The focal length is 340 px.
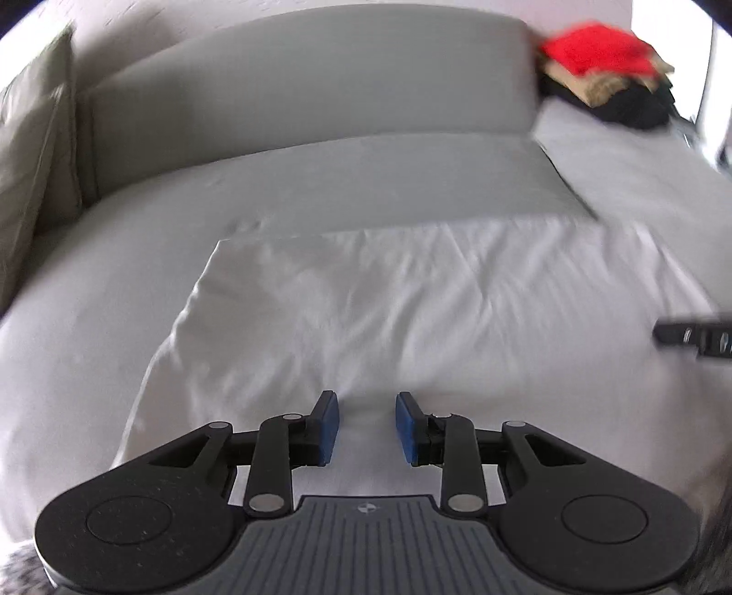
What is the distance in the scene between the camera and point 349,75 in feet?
1.456

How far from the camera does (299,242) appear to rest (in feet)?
0.909

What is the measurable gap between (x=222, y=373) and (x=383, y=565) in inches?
6.53

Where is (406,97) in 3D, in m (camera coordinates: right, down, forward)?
(0.060, -0.369, 0.463)

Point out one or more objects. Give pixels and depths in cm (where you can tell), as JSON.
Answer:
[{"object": "pale cushion", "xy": [32, 151]}, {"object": "white garment", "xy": [366, 316], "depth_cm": 21.7}, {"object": "grey backrest", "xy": [311, 87], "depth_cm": 45.1}]

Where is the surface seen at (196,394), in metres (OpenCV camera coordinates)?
(-0.099, 0.040, 0.174)

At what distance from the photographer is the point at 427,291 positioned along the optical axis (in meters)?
0.234

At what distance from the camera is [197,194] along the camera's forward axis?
15.42 inches

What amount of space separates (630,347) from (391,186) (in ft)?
0.939

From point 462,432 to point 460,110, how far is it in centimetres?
55.6

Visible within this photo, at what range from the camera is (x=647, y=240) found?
27.6 centimetres

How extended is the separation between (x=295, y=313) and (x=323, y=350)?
0.039 metres

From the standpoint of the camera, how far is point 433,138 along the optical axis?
45.6 cm

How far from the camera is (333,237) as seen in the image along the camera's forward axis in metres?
0.280

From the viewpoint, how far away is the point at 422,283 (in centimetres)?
24.1

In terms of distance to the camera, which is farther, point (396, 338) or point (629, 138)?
point (629, 138)

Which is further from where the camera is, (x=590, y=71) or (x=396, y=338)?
(x=590, y=71)

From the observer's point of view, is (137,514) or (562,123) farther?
(562,123)
